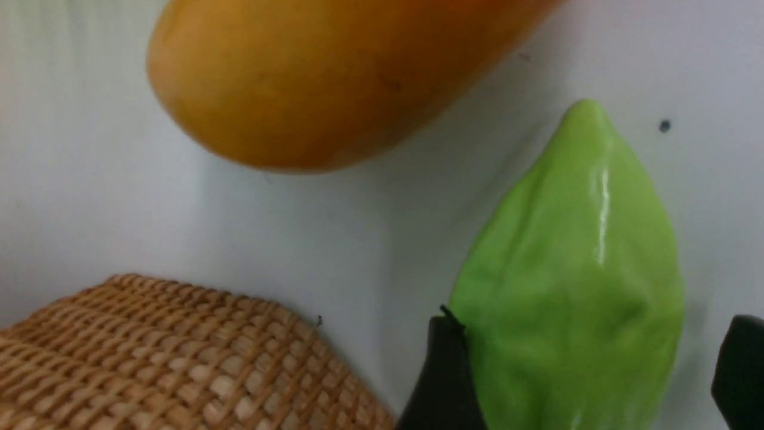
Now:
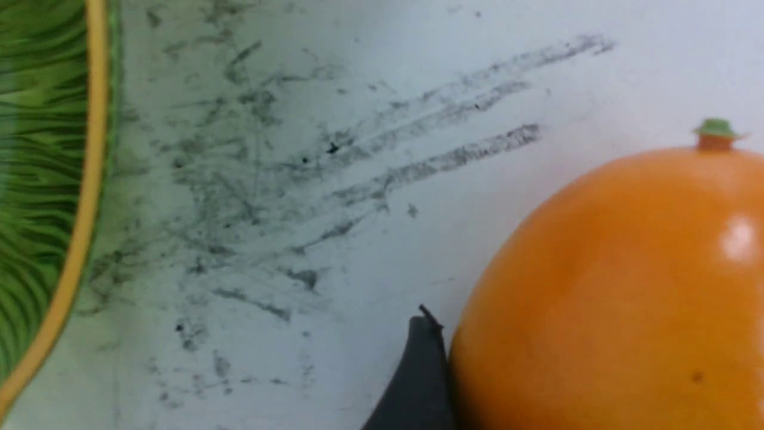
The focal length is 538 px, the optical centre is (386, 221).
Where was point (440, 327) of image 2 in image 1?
on the gripper
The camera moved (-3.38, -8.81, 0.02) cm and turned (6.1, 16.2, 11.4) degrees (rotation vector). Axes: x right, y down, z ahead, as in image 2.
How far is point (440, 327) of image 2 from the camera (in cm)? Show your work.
In image 1: it moves with the camera, so can't triangulate
Depth ≈ 10.9 cm
